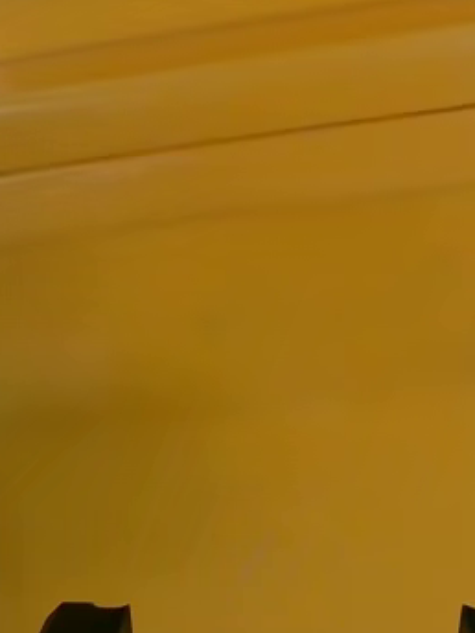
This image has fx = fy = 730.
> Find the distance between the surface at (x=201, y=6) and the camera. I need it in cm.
around 19.0 cm
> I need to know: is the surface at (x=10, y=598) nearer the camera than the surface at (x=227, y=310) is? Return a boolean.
false
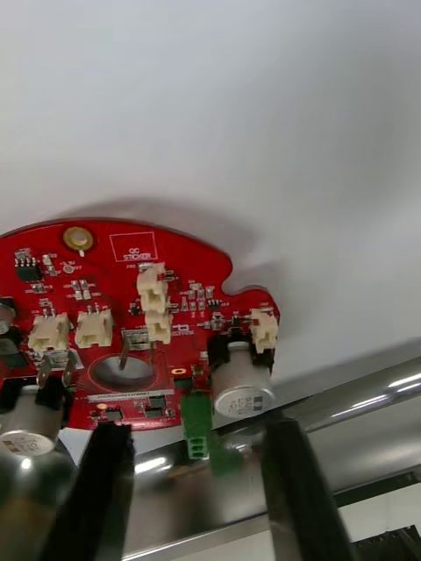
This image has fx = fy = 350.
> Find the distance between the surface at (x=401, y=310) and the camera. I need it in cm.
around 11.7 cm
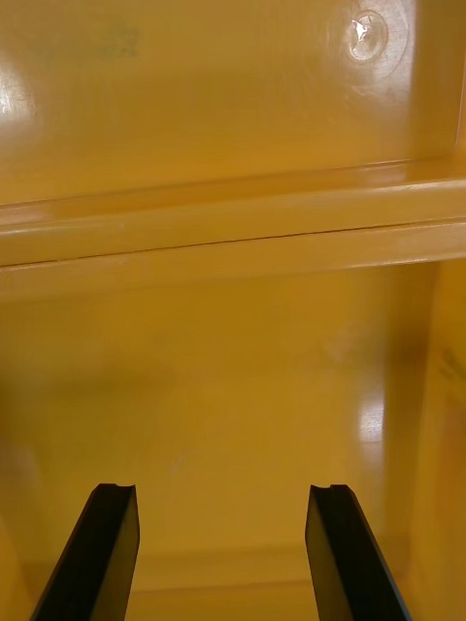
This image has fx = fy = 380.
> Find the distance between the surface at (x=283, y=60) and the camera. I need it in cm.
around 17.7 cm
